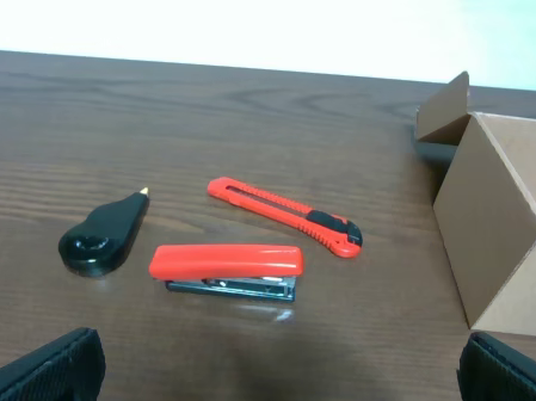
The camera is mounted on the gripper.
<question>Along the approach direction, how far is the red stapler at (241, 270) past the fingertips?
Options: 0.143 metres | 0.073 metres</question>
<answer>0.143 metres</answer>
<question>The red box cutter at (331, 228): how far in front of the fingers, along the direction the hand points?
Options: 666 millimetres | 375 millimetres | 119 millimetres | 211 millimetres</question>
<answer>211 millimetres</answer>
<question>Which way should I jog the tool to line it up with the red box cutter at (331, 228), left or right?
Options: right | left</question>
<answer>right</answer>
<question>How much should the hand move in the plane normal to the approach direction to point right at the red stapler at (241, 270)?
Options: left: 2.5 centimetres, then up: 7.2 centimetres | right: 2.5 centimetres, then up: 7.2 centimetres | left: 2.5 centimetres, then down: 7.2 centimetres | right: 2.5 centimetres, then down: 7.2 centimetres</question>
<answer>left: 2.5 centimetres, then down: 7.2 centimetres</answer>
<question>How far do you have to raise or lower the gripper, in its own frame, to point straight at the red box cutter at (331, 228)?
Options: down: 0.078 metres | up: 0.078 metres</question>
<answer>down: 0.078 metres</answer>
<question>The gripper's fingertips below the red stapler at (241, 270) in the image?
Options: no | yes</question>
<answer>yes</answer>
